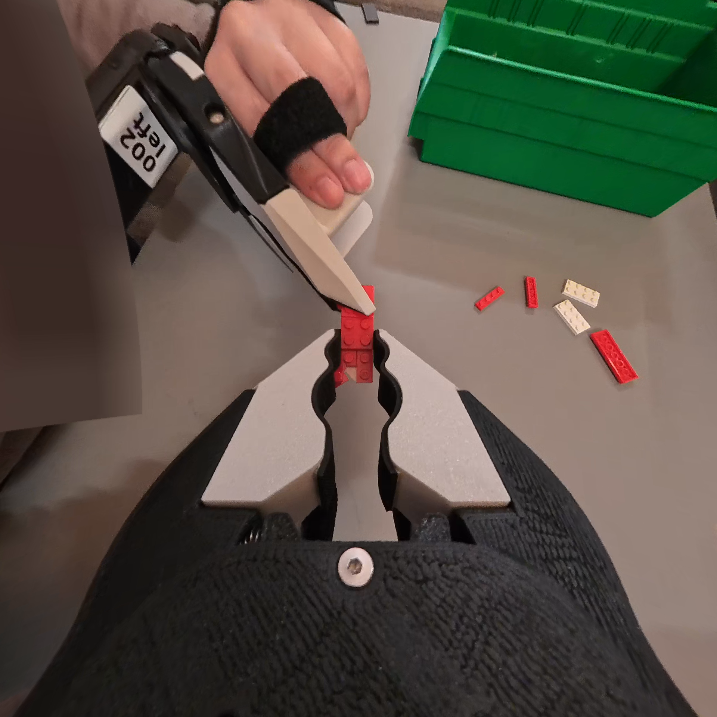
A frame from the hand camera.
Compute the depth of pixel (655, 596) in camera coordinates. Report lengths in centimeters. Number only.
=> 20.7
In this image, which is closer: pixel (205, 104) or pixel (632, 598)?
=> pixel (205, 104)
what is distance of pixel (617, 444) to the camera
Report lengths in centimeters. Number only.
=> 24.1
